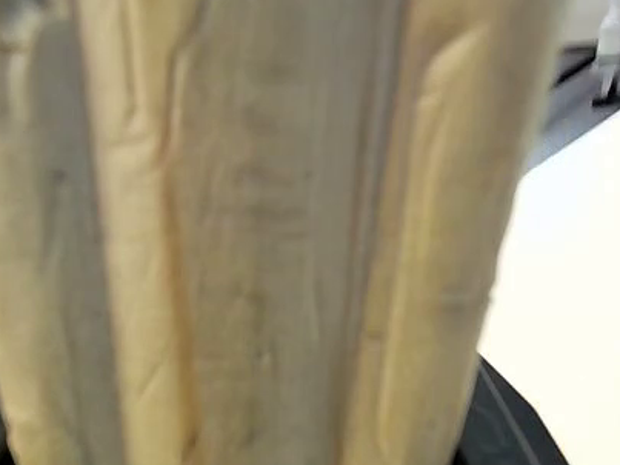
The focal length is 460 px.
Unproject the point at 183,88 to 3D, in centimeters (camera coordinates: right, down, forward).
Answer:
(-1.1, -1.3, 4.1)

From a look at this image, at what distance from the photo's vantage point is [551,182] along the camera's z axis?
0.65 meters

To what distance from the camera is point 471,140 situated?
47 millimetres

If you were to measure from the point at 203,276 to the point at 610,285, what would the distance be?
516 millimetres

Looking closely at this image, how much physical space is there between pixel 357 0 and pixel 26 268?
42 millimetres

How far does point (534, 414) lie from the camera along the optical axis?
7.0 centimetres

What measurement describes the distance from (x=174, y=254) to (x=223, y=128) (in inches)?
0.55

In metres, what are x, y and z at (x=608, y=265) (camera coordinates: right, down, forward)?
(0.284, 0.031, 0.498)

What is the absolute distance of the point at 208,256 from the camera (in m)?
0.05

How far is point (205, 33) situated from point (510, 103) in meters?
0.03

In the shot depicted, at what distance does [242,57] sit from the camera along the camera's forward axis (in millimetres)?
41

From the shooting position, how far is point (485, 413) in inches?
2.65

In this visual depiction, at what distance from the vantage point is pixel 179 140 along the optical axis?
43mm

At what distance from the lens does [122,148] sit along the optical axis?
0.04 meters

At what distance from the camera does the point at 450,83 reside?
1.77 inches

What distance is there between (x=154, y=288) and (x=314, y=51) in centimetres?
2.8

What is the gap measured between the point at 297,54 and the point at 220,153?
1.1cm

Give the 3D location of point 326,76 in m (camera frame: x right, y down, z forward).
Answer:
(0.001, -0.014, 0.043)
